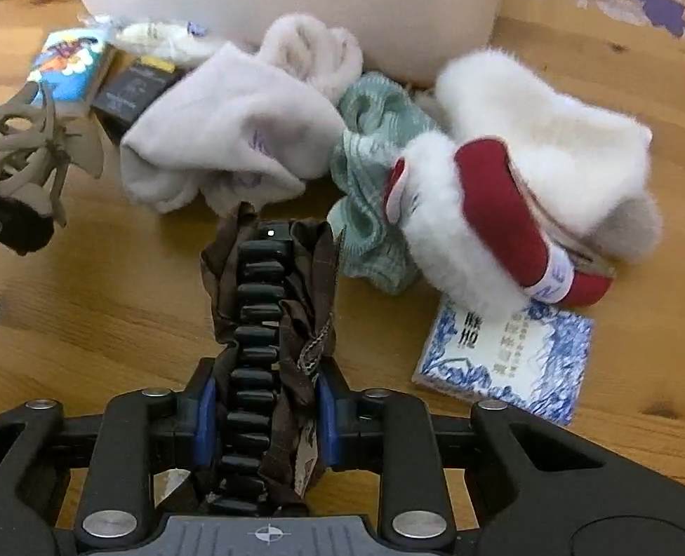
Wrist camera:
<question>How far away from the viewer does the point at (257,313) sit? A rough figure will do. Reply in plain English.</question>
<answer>The distance from the camera to the point at (257,313) is 12 cm.</answer>
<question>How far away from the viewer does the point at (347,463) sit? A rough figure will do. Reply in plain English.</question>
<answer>The distance from the camera to the point at (347,463) is 10 cm.</answer>
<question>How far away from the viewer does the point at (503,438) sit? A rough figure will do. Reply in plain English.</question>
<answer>The distance from the camera to the point at (503,438) is 8 cm.</answer>
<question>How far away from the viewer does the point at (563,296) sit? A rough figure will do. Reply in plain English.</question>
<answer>The distance from the camera to the point at (563,296) is 19 cm.</answer>
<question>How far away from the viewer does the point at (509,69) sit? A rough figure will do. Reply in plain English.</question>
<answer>The distance from the camera to the point at (509,69) is 21 cm.</answer>
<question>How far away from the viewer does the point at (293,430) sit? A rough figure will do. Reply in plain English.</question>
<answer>The distance from the camera to the point at (293,430) is 11 cm.</answer>
